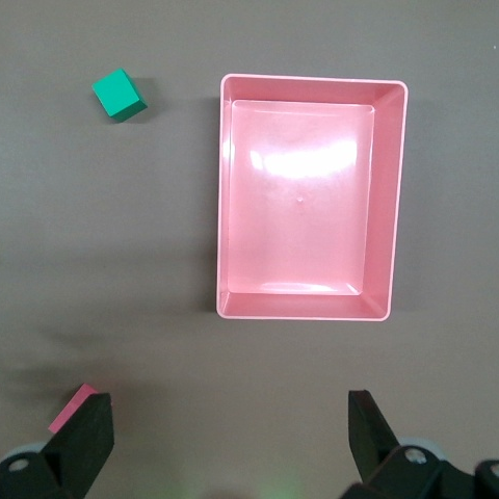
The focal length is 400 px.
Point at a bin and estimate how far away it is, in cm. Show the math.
Location: (224, 198)
Endpoints: (307, 319), (314, 78)
Span in the image = √((314 − 307)² + (319 − 78)²) = 241 px
Physical span ≈ 32.4 cm
Distance = focal length × physical span / span in the image = 400 × 32.4 / 241 = 53.8 cm
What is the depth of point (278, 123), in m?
0.612
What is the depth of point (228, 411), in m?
0.682
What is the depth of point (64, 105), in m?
0.599
